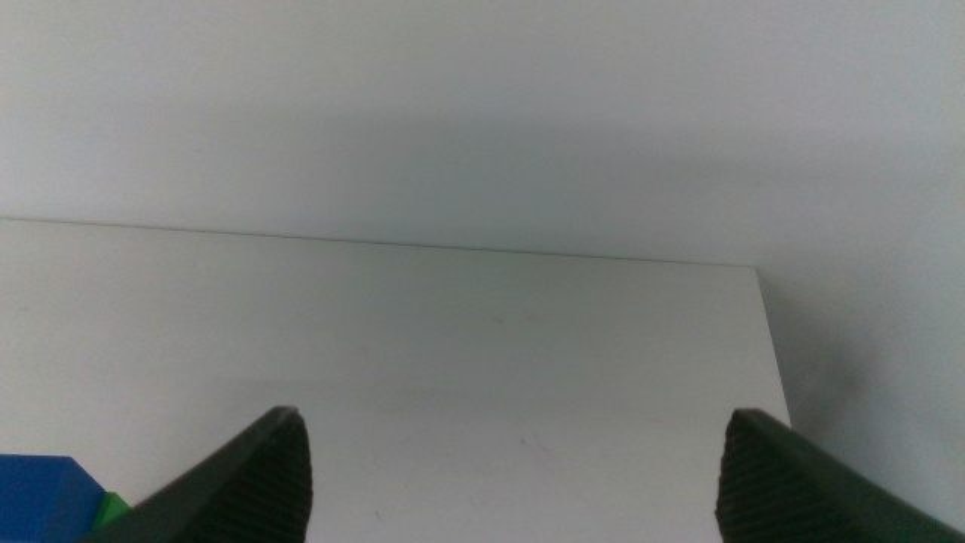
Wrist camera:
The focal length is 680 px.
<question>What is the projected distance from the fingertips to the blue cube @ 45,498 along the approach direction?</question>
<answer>8.6 in from the fingertips.</answer>
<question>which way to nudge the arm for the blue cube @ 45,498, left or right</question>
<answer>The answer is left.</answer>
